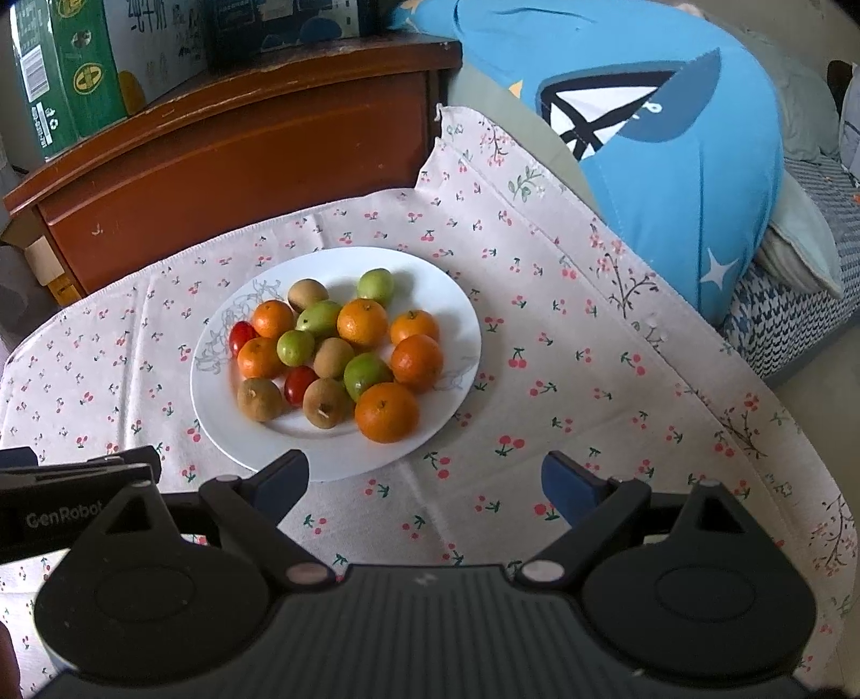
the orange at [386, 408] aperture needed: 3.5 cm
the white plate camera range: 21.9 cm
